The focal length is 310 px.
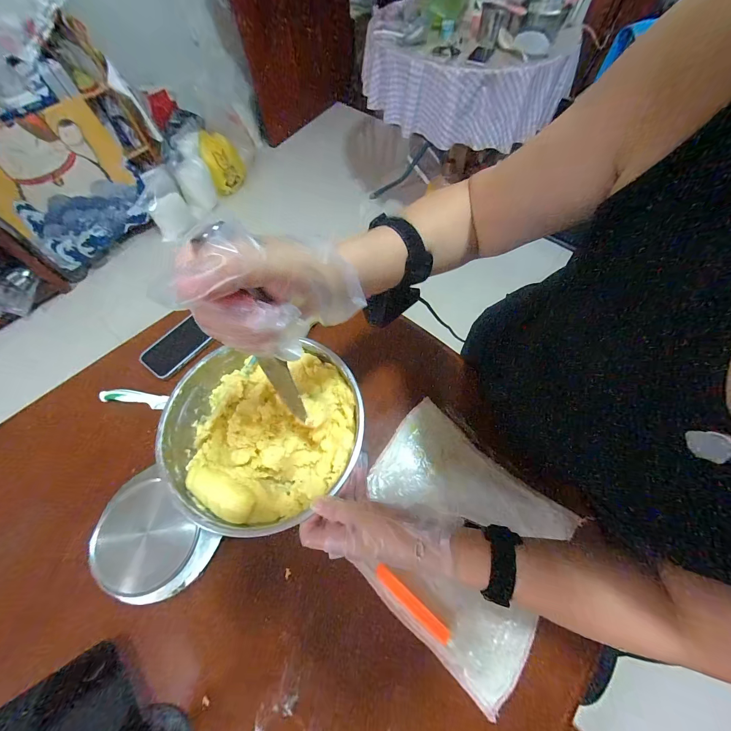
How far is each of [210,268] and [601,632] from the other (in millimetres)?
387

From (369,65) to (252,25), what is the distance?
77.6cm

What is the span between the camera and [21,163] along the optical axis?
4.118ft

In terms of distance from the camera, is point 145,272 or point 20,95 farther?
point 145,272

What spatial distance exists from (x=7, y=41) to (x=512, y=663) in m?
2.343

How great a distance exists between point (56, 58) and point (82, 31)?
142 millimetres

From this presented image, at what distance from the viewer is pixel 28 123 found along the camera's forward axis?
121.2 cm

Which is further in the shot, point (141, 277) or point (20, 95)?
point (141, 277)

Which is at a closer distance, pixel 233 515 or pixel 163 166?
pixel 233 515

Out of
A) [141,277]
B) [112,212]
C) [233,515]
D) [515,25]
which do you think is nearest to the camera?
[233,515]

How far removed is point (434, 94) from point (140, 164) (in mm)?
1458

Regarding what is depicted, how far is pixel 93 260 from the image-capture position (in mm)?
1574

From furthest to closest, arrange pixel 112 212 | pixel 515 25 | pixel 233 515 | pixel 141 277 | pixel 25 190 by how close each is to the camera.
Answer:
pixel 141 277 > pixel 112 212 > pixel 25 190 > pixel 515 25 > pixel 233 515

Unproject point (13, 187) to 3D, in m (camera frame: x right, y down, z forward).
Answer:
(-1.455, -0.737, 1.271)

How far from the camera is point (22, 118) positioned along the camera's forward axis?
119.5cm

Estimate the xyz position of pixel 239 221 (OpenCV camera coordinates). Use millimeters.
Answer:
(-830, -949, 2027)

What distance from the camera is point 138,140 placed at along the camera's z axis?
1501mm

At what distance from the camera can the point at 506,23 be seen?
106.2 cm

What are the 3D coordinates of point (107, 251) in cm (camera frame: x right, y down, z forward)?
(-136.0, -60.1, 162.5)

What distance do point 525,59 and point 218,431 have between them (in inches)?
58.18

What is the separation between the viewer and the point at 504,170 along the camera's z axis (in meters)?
0.283

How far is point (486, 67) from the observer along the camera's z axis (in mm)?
1077

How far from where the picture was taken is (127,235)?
167.2cm
